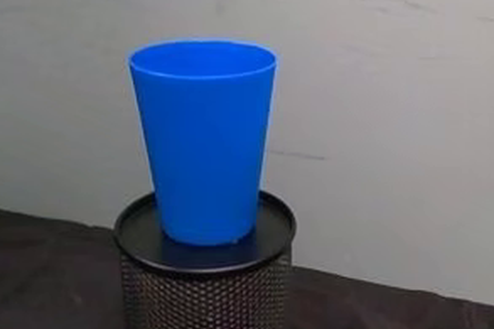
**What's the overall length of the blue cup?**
around 9.6 cm

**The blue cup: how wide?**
around 5.0 cm

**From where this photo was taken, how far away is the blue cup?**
around 26.1 cm

